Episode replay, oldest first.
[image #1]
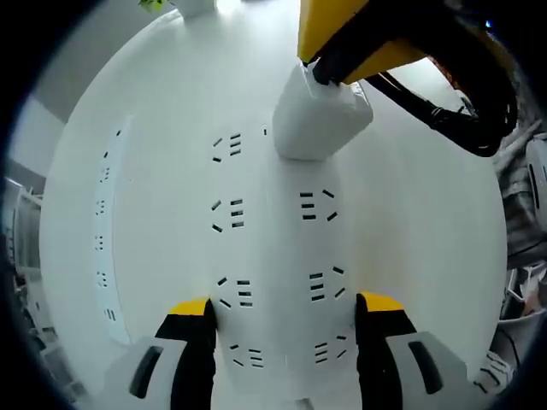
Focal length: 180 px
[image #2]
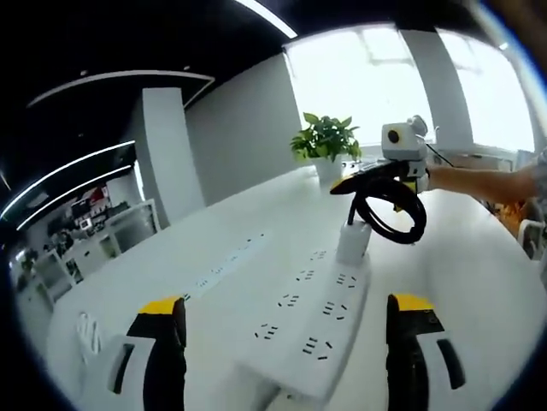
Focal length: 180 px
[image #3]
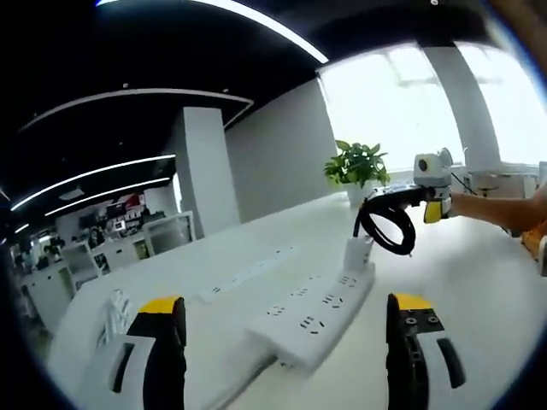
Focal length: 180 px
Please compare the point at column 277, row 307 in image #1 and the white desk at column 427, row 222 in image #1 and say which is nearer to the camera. the point at column 277, row 307 in image #1
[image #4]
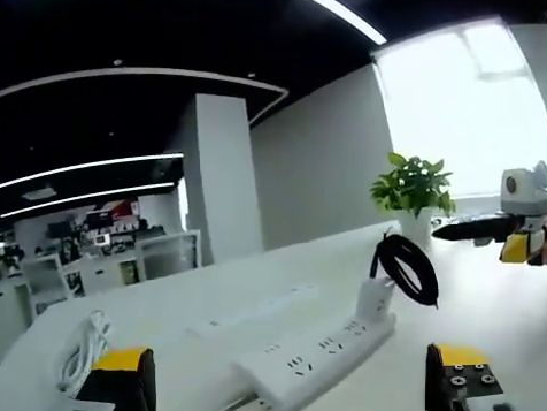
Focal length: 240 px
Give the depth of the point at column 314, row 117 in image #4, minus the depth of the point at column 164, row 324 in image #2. 292.8 cm
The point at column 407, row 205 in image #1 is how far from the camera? 13.3 cm
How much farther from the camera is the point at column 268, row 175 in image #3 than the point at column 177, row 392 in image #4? 295.7 cm
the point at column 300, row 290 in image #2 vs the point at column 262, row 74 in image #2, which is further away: the point at column 262, row 74 in image #2
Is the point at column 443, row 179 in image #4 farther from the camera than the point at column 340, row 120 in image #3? no
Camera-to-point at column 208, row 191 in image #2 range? 343.4 cm
